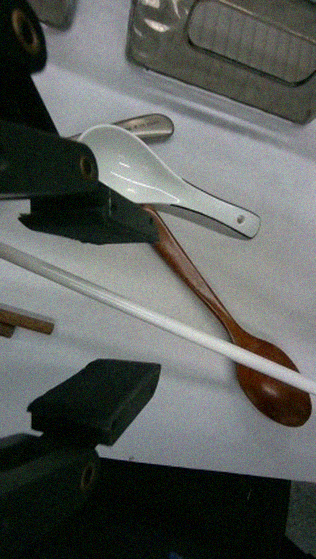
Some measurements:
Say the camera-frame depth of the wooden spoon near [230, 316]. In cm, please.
~19.2 cm
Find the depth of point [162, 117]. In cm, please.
~19.6 cm
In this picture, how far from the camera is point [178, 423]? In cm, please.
~19.2 cm
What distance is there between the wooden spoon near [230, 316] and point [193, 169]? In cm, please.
~10.7 cm
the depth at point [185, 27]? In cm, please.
~16.3 cm
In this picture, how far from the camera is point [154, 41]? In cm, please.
~17.6 cm
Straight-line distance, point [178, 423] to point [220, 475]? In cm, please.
~9.6 cm
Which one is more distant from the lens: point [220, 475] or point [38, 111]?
point [220, 475]
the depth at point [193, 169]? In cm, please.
~20.4 cm
